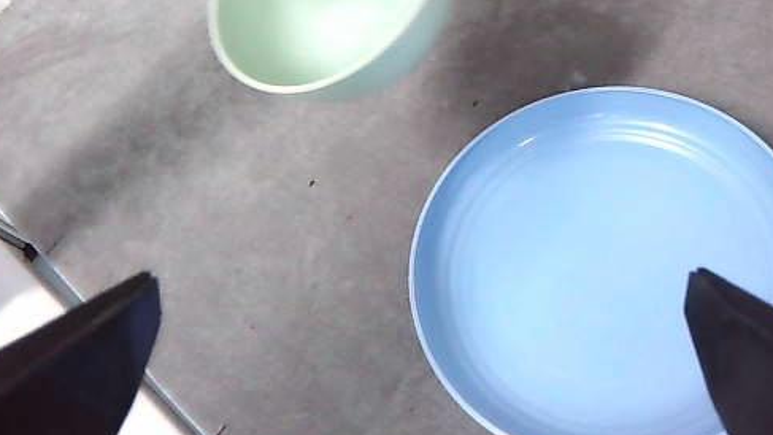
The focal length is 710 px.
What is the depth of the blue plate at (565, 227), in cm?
35.5
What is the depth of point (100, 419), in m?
0.10
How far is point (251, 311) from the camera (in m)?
0.44
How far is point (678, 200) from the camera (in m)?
0.38
